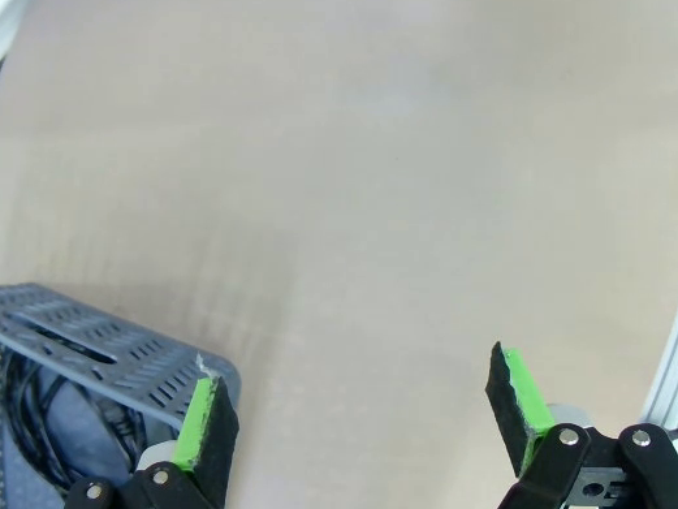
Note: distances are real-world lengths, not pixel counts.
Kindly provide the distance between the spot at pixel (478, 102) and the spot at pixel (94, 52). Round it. 11 inches.
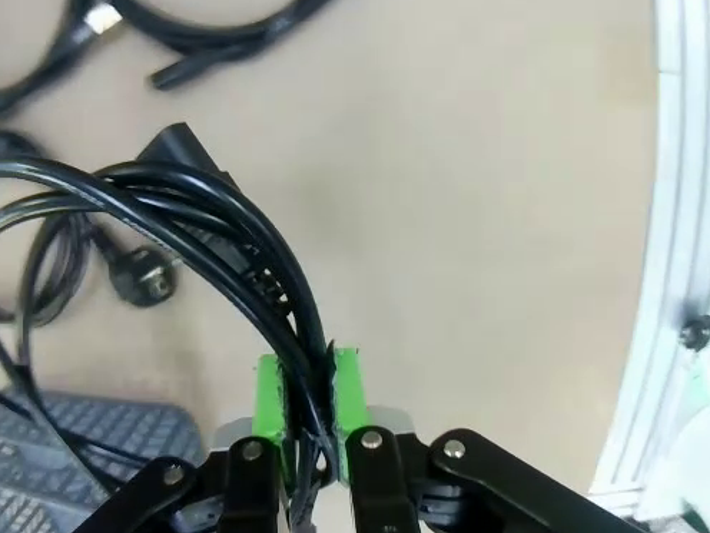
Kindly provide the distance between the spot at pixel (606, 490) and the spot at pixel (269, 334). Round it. 23 inches.
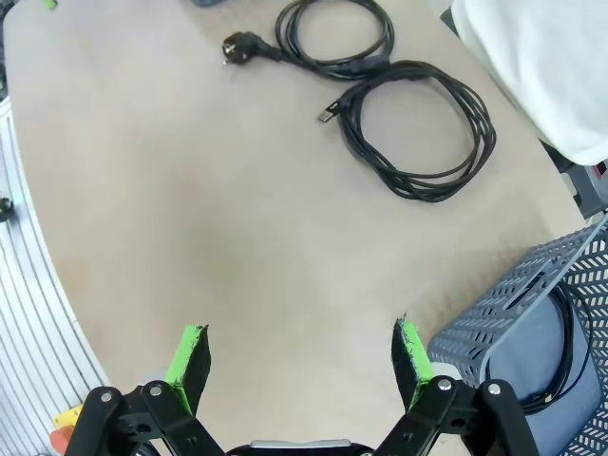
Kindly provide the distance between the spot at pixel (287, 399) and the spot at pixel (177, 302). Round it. 6 inches.
